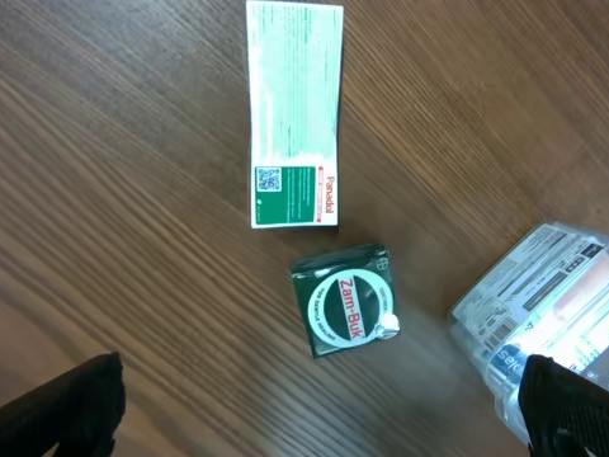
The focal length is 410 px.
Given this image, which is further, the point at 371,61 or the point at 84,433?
the point at 371,61

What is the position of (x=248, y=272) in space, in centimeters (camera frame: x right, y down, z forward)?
(-3.7, 2.9, 27.5)

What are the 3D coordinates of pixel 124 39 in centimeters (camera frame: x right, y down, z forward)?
(-10.0, -10.5, 23.3)

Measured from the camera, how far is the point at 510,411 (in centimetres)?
20.7

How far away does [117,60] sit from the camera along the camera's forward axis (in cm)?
23.6

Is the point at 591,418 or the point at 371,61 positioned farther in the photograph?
the point at 371,61

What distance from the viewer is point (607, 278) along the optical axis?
0.808 feet

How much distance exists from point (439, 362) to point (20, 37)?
339 mm

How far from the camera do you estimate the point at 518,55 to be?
0.258 metres

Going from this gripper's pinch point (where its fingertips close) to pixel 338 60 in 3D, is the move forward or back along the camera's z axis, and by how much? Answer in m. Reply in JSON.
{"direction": "forward", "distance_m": 0.126}

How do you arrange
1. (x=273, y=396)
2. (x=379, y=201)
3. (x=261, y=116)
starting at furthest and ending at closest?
(x=273, y=396) > (x=379, y=201) > (x=261, y=116)

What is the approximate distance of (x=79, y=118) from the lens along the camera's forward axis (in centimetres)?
24.1

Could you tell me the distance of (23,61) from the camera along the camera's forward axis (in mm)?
231

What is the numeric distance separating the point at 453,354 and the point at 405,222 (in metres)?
0.115

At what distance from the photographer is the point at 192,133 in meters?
0.249

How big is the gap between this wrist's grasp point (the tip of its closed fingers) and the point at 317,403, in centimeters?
23.2

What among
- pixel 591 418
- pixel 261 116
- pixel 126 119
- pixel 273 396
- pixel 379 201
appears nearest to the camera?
pixel 591 418

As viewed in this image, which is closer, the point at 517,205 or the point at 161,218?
the point at 161,218

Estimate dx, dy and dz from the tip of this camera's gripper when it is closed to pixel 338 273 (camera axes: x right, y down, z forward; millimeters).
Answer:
(17, -6, 158)

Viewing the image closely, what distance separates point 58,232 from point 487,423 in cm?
34.9

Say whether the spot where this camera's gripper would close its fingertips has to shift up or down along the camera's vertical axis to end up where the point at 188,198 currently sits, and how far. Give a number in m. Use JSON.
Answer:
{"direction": "up", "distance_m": 0.052}

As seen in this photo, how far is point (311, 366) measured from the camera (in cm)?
29.8

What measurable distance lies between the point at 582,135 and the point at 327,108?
18.9 cm

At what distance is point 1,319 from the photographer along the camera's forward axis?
0.266 metres

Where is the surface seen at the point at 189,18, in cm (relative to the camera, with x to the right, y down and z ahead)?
(-6.4, -11.8, 23.4)

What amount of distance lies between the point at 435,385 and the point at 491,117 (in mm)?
203

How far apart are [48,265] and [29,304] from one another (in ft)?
0.094
